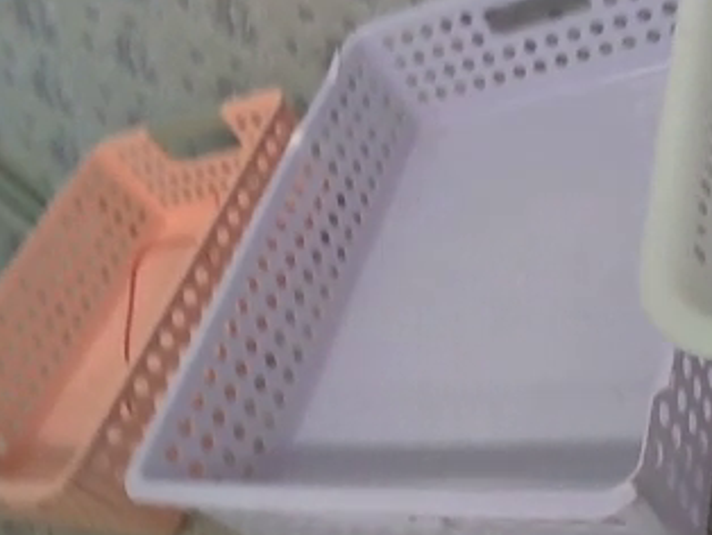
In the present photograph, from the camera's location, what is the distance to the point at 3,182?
936mm

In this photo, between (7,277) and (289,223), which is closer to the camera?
(289,223)

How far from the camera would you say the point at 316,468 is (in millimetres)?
465

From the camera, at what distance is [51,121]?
2.833 ft

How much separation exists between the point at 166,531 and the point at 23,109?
0.513 metres

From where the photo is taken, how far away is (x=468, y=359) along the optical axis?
451 millimetres

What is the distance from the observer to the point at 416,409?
45.1 cm

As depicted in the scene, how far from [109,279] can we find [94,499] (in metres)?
0.280

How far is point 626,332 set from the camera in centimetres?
40.2

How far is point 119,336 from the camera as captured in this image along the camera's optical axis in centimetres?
67.3

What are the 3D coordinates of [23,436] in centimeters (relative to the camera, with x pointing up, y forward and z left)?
(-11.9, 64.2, 23.0)

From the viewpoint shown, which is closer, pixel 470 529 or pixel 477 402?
pixel 470 529

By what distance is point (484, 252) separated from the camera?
49.7cm

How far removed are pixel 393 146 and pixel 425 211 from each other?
0.205 feet

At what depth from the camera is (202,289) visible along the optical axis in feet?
1.699

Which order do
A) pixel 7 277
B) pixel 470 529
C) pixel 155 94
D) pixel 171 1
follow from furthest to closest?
pixel 155 94
pixel 171 1
pixel 7 277
pixel 470 529

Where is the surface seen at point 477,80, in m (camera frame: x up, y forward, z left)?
(0.121, 0.574, -0.079)

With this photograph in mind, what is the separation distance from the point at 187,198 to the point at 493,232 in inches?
11.89

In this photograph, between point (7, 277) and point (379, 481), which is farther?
point (7, 277)

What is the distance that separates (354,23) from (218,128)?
12.4 centimetres

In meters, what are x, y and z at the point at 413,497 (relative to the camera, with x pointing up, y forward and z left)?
(-0.081, 0.309, -0.021)

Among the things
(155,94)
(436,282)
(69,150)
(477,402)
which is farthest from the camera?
(69,150)

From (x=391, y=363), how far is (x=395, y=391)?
0.019 m
